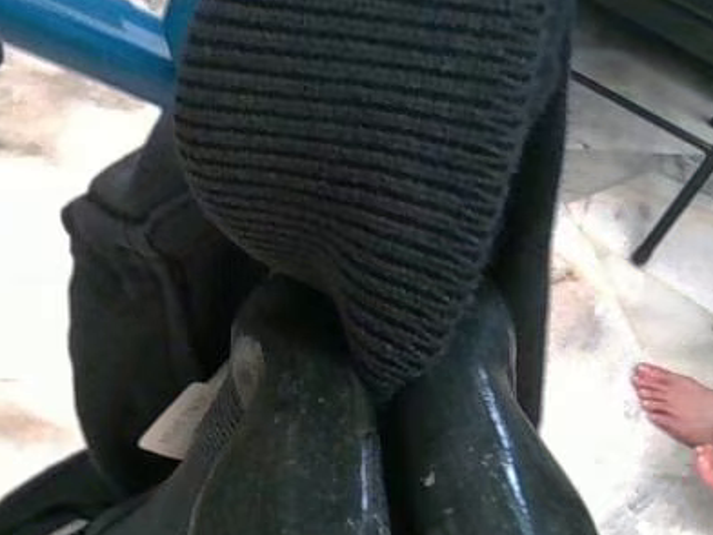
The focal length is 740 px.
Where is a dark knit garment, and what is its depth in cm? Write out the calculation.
Position in the image: (373, 62)
Edge pixels: (196, 15), (522, 145)
Span in the image = √((522 - 196)² + (145 - 15)²) = 351 px
Actual span ≈ 3.1 cm
Distance from the camera = focal length · actual span / span in the image = 740 · 3.1 / 351 = 6.5 cm
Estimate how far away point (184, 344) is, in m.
0.137
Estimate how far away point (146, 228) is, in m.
0.124
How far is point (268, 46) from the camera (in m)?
0.063
